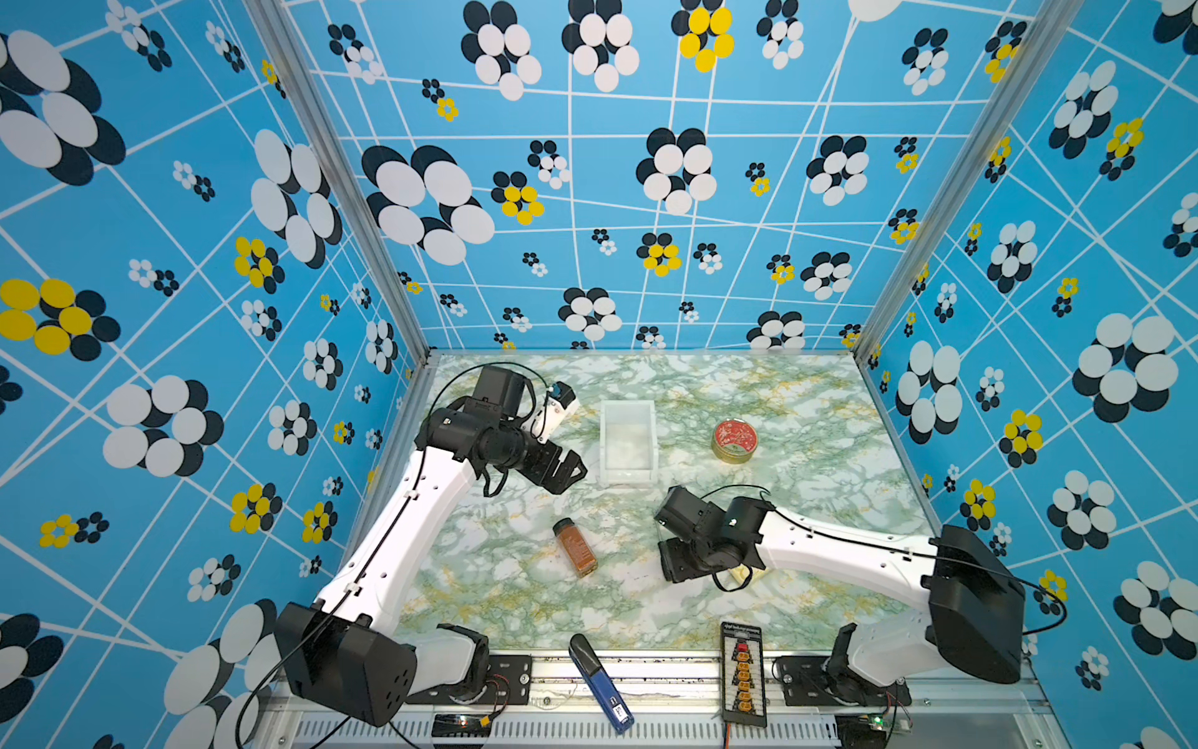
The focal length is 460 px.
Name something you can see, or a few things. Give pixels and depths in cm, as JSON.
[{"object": "blue black handheld device", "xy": [579, 649], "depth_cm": 73.3}, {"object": "brown spice jar black lid", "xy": [584, 563], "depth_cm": 84.1}, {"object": "red gold round tin", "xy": [734, 441], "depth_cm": 100.4}, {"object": "black board yellow connectors", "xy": [742, 668], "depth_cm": 74.3}]
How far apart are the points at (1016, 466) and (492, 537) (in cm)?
95.3
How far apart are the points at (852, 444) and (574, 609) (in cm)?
70.2
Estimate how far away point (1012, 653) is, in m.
0.424
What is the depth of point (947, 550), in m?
0.455
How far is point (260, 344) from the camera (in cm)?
71.1
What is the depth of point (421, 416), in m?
1.100
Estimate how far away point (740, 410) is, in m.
1.109
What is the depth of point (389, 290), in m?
1.076
